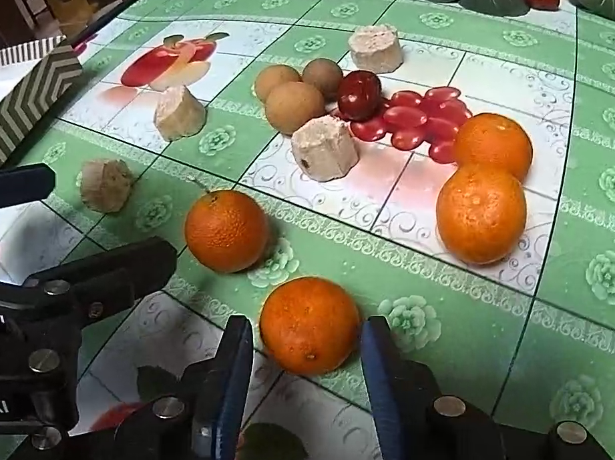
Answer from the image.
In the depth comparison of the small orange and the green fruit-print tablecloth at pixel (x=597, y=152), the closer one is the small orange.
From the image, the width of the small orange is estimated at 3.0 cm.
